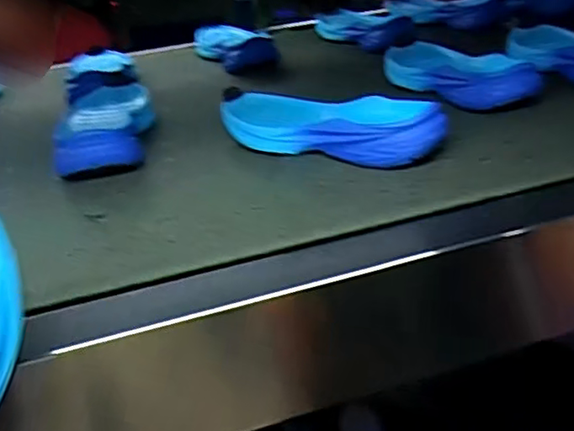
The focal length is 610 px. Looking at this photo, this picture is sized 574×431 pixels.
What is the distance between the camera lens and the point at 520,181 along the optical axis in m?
0.454

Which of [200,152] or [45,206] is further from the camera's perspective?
[200,152]

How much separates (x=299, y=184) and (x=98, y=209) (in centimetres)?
16.6

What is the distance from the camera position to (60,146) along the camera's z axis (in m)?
0.544

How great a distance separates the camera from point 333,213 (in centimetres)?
45.3

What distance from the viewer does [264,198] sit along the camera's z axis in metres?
0.476

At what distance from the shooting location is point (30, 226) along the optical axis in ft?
1.539

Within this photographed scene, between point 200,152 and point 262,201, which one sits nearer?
point 262,201

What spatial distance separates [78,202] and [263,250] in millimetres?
192

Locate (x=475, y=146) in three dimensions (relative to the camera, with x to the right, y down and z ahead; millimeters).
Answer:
(163, -60, 530)

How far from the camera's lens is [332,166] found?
0.520 meters

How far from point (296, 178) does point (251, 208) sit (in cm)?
6.0

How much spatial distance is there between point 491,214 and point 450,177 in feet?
0.208

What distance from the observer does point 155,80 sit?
2.912ft

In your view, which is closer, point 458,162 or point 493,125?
point 458,162

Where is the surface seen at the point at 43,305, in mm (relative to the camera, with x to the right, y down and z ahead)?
(-154, 57, 388)

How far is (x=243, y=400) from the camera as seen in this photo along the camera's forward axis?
728mm

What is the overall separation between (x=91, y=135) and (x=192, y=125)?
0.151 meters

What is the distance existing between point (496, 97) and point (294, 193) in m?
0.251

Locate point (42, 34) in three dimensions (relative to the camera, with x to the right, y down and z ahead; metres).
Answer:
(-0.576, -0.427, 1.447)

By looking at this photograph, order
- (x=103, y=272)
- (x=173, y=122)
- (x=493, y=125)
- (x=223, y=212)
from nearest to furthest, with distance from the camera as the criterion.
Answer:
1. (x=103, y=272)
2. (x=223, y=212)
3. (x=493, y=125)
4. (x=173, y=122)

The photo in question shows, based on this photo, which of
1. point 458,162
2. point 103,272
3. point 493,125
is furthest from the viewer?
point 493,125

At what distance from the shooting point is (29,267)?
0.416 meters
